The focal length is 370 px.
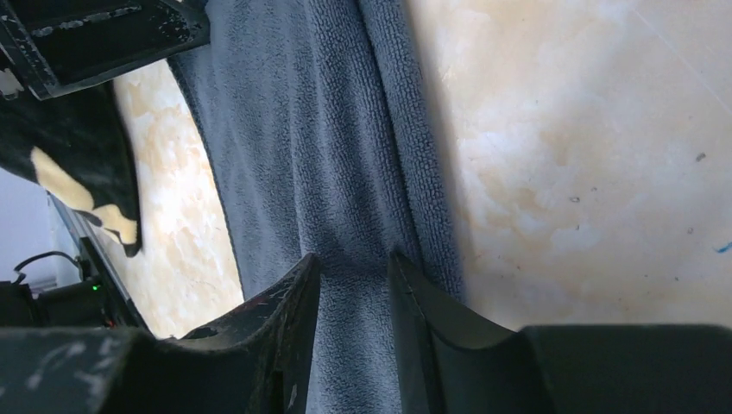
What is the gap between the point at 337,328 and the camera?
0.538ft

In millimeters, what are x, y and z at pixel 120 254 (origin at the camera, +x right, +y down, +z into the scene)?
(-285, 52, 428)

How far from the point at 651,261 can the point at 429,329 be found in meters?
0.068

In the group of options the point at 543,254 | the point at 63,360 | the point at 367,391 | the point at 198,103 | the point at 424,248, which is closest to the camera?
the point at 63,360

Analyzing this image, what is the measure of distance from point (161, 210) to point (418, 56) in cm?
27.4

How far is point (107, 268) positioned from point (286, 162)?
1.420ft

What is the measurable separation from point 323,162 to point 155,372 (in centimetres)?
12.5

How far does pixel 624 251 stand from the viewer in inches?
4.01

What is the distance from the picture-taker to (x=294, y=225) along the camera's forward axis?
18.1 centimetres

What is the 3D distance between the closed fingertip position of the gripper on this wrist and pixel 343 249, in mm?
10

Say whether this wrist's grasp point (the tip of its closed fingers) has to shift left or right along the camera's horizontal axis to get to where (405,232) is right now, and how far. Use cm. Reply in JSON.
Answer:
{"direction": "right", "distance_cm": 1.8}

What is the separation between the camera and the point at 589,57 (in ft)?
0.325

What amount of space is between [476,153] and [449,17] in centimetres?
4.6

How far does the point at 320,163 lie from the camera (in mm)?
157

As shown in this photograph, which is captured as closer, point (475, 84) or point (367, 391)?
point (475, 84)

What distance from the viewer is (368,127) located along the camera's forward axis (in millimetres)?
139

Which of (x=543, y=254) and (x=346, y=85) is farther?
(x=346, y=85)

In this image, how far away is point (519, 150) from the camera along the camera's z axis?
116 mm

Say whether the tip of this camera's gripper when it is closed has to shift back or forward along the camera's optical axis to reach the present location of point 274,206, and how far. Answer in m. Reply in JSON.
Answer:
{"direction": "forward", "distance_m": 0.037}

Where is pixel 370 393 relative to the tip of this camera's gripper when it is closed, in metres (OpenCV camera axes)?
(0.006, 0.061, 0.016)

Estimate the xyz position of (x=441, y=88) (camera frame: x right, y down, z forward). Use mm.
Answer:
(26, -42, 129)

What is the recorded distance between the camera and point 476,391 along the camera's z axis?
4.9 centimetres

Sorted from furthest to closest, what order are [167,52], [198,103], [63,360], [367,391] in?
[198,103] > [167,52] > [367,391] > [63,360]

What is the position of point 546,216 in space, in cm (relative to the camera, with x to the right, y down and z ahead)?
(5.5, 0.2, 11.4)

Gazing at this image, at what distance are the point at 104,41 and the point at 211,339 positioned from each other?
16.8 centimetres

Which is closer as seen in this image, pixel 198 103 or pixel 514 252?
pixel 514 252

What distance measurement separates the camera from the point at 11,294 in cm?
40.3
